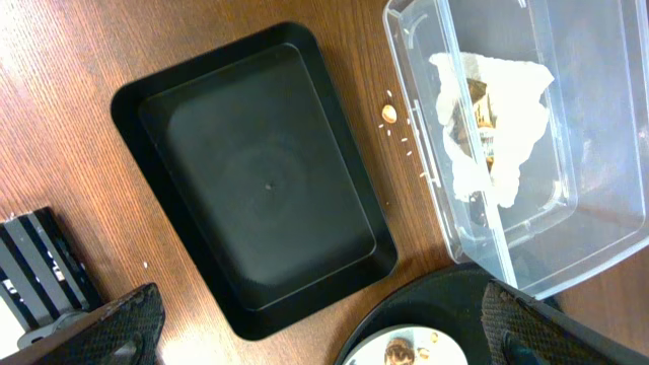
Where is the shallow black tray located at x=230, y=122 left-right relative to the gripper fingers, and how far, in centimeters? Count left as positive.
9.5

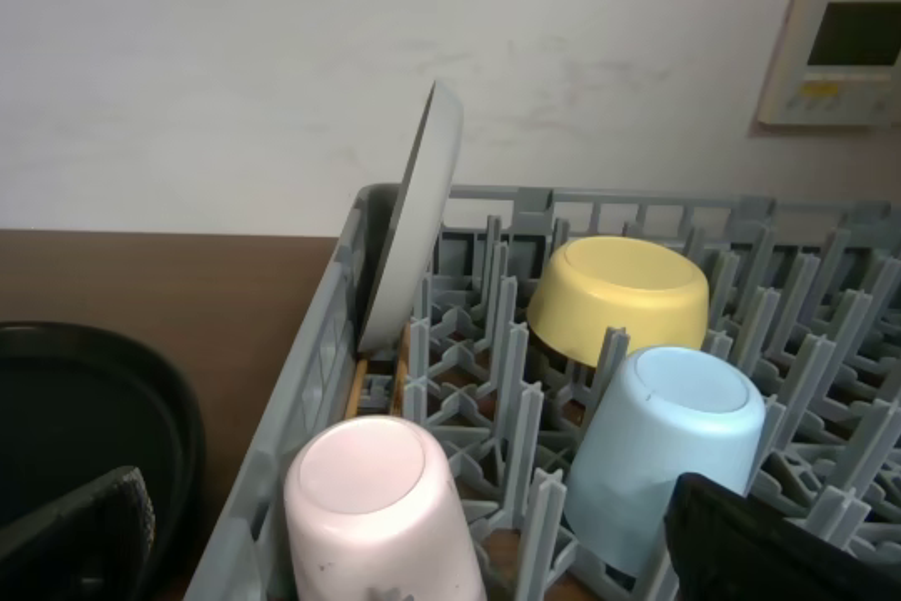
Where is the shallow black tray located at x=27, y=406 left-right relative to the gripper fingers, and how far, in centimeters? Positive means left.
26.0

